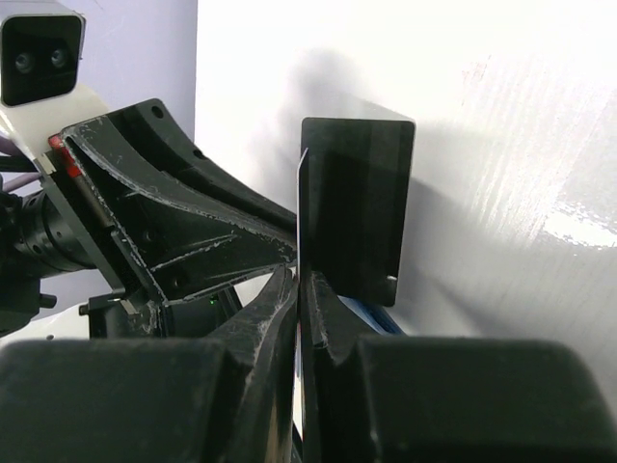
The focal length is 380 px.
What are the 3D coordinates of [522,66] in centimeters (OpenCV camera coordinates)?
(6.7, -5.1, 11.5)

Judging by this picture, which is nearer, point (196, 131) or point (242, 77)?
point (242, 77)

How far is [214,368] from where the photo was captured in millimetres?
32

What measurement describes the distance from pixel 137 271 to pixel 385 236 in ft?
0.397

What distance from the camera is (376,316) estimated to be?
18.4 centimetres

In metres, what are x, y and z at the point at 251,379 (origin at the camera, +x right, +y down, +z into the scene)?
(-0.007, 0.018, 0.044)

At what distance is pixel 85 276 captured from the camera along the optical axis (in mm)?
700

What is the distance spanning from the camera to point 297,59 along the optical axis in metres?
0.241

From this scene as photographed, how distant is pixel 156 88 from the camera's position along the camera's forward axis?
1.971 ft

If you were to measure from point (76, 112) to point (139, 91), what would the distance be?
45.0 cm

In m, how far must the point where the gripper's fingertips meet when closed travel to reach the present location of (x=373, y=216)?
0.046

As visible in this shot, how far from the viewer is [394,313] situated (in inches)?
7.07

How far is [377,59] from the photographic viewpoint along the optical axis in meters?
0.173

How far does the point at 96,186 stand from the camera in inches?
6.62

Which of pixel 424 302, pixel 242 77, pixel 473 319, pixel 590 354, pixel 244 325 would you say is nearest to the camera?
pixel 244 325

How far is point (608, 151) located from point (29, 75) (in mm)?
227

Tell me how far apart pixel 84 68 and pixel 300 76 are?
1.533ft

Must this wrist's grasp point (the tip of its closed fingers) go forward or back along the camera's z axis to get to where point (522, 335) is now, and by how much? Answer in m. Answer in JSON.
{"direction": "back", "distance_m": 0.025}

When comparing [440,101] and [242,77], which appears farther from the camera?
[242,77]

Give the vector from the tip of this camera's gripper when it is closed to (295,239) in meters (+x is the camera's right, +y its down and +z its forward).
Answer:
(-0.003, -0.014, 0.036)

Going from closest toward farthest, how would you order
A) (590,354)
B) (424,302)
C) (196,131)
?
(590,354) → (424,302) → (196,131)

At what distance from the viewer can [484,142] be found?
130 millimetres

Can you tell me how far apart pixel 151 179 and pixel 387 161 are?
107mm

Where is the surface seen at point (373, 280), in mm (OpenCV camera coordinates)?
(31, 23, 175)

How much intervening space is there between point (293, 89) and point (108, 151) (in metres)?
0.129

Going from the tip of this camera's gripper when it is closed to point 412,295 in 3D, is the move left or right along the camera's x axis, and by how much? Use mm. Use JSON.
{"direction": "right", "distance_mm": 50}

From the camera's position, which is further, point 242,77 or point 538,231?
point 242,77
